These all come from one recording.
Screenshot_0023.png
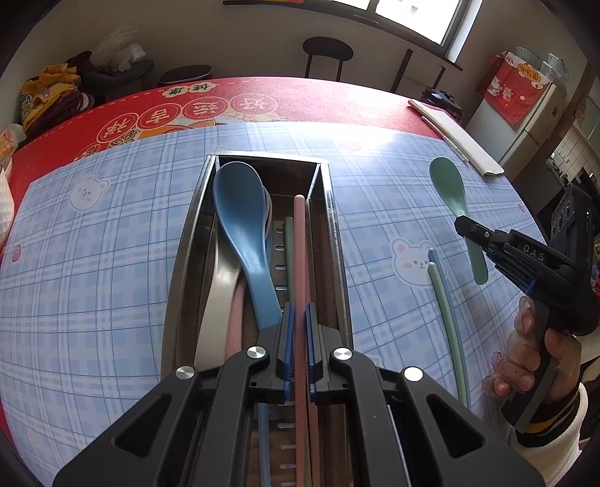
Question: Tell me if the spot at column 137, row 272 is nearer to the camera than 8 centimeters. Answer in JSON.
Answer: {"value": false}

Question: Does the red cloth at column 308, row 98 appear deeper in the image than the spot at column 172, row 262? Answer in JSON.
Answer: {"value": true}

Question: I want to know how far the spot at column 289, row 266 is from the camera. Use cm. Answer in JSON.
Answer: {"value_cm": 16.6}

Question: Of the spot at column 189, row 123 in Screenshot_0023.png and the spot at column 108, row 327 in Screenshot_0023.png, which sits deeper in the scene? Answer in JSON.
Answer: {"value": "spot at column 189, row 123 in Screenshot_0023.png"}

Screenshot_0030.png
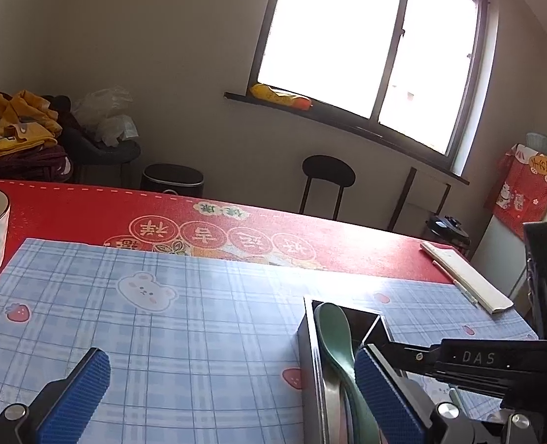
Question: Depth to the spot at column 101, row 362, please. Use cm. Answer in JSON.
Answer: {"value_cm": 8.7}

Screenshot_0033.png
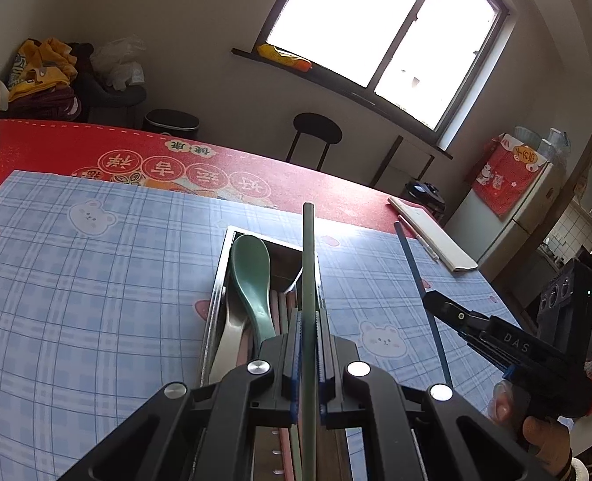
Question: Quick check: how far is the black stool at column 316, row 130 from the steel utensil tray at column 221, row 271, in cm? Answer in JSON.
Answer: {"value_cm": 114.2}

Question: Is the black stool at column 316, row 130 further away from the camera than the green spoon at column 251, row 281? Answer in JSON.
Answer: {"value": true}

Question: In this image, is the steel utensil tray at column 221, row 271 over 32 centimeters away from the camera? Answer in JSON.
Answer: {"value": false}

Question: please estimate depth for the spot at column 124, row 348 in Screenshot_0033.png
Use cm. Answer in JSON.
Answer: {"value_cm": 16.1}

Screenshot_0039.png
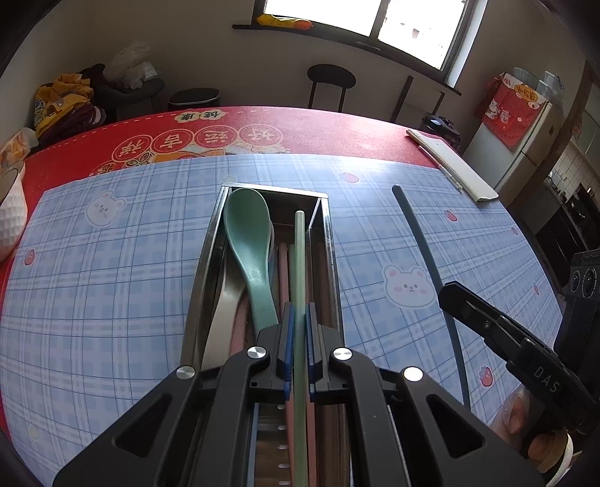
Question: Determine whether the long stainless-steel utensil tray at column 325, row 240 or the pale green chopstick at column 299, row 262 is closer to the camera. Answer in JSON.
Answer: {"value": "pale green chopstick"}

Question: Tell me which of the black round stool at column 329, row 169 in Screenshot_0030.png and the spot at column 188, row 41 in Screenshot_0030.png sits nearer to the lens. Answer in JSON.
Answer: {"value": "spot at column 188, row 41 in Screenshot_0030.png"}

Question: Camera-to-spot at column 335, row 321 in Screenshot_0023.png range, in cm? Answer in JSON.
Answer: {"value_cm": 12.0}

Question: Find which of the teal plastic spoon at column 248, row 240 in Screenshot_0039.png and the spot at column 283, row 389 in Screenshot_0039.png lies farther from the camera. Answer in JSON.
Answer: {"value": "teal plastic spoon at column 248, row 240 in Screenshot_0039.png"}

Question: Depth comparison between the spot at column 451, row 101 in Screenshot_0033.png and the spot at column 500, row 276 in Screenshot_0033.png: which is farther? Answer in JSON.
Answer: {"value": "spot at column 500, row 276 in Screenshot_0033.png"}

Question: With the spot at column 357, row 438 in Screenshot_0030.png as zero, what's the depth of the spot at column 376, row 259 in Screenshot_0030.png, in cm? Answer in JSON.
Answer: {"value_cm": 36.0}

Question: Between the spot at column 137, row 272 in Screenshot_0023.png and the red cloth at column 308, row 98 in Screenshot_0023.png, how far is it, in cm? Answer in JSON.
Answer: {"value_cm": 36.1}

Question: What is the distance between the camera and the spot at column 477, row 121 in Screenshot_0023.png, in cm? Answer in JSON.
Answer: {"value_cm": 118.0}

